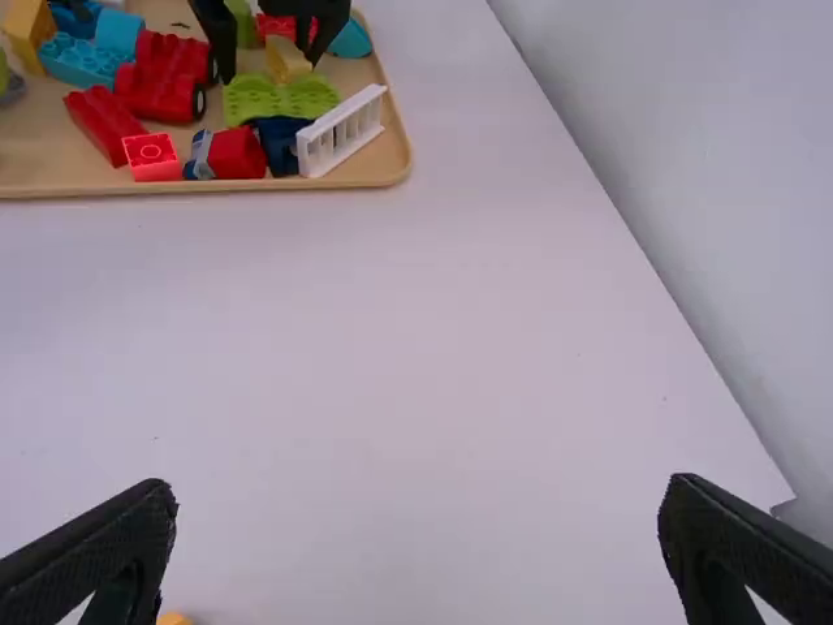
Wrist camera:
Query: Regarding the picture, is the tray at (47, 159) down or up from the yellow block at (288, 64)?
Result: down
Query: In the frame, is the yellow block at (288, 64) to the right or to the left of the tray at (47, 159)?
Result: right
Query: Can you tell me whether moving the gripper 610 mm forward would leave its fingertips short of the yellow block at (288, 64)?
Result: no
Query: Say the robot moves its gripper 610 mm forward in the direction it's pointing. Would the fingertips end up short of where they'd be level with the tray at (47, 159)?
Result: no
